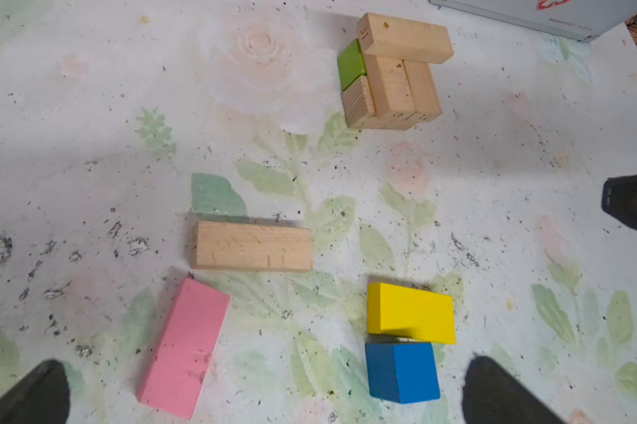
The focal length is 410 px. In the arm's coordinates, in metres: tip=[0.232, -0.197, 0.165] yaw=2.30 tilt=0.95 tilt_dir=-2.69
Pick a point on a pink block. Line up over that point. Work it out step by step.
Pink block: at (172, 386)
Going straight down, the gripper lands at: (170, 370)
Error right in the image ≈ 0.002 m
Error up in the image ≈ -0.007 m
Image right, in the arm's axes = (cos(yaw), sin(yaw)) = (cos(2.30), sin(2.30)) = (-0.666, 0.746)
Image up, in the arm's axes = (-sin(yaw), cos(yaw)) = (-0.746, -0.666)
Move = error right · image right + error up · image up = 0.002 · (-0.666, 0.746) + (-0.007) · (-0.746, -0.666) = (0.004, 0.006) m
New position = tip + move = (0.232, -0.197) + (0.004, 0.006) = (0.236, -0.191) m
Length of the move = √(0.004² + 0.006²) = 0.007 m
Lined up already (within 0.02 m)? 0.007 < 0.02, so yes
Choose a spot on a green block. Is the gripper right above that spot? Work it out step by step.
Green block: at (350, 61)
Going straight down, the gripper lands at: (170, 370)
Error right in the image ≈ 0.123 m
Error up in the image ≈ 0.207 m
Image right, in the arm's axes = (cos(yaw), sin(yaw)) = (cos(2.30), sin(2.30)) = (-0.666, 0.746)
Image up, in the arm's axes = (-sin(yaw), cos(yaw)) = (-0.746, -0.666)
Move = error right · image right + error up · image up = 0.123 · (-0.666, 0.746) + 0.207 · (-0.746, -0.666) = (-0.236, -0.046) m
New position = tip + move = (0.232, -0.197) + (-0.236, -0.046) = (-0.004, -0.243) m
Length of the move = √((-0.236)² + (-0.046)²) = 0.240 m
Lined up (within 0.02 m)? 0.240 ≥ 0.02, so no
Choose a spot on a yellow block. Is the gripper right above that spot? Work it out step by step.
Yellow block: at (406, 313)
Going straight down, the gripper lands at: (170, 370)
Error right in the image ≈ 0.151 m
Error up in the image ≈ 0.028 m
Image right, in the arm's axes = (cos(yaw), sin(yaw)) = (cos(2.30), sin(2.30)) = (-0.666, 0.746)
Image up, in the arm's axes = (-sin(yaw), cos(yaw)) = (-0.746, -0.666)
Move = error right · image right + error up · image up = 0.151 · (-0.666, 0.746) + 0.028 · (-0.746, -0.666) = (-0.121, 0.094) m
New position = tip + move = (0.232, -0.197) + (-0.121, 0.094) = (0.111, -0.103) m
Length of the move = √((-0.121)² + 0.094²) = 0.153 m
Lined up (within 0.02 m)? 0.153 ≥ 0.02, so no
